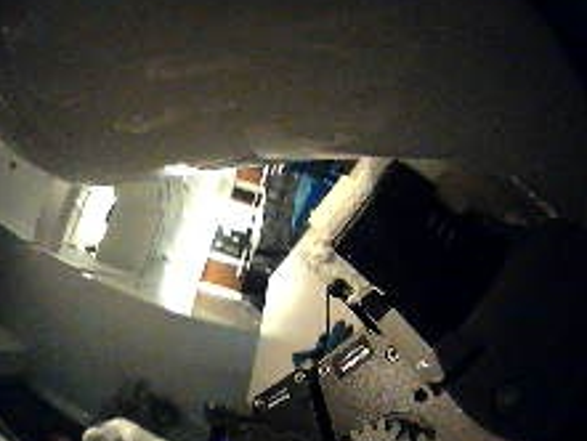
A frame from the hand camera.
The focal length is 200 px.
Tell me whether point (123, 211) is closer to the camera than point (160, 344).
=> no
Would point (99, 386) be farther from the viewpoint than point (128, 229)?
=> no
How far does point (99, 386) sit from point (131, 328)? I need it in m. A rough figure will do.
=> 1.0 metres or so.
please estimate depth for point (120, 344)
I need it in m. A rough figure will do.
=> I'd say 1.5 metres.
